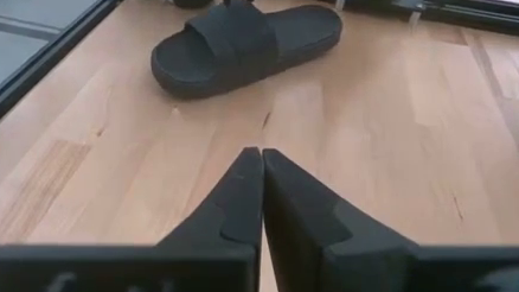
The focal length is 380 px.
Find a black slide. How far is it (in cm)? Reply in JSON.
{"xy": [237, 44], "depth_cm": 37.1}
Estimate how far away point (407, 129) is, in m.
0.37
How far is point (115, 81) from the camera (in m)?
0.39
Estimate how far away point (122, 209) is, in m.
0.28
